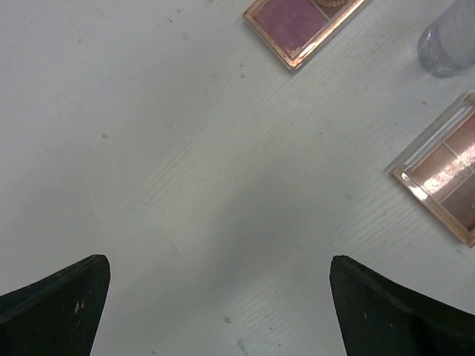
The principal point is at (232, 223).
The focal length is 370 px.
What is the position of the bottle expressed in the camera frame? Axes: x right, y down, z forward. Answer in millimeters.
109, -86, 166

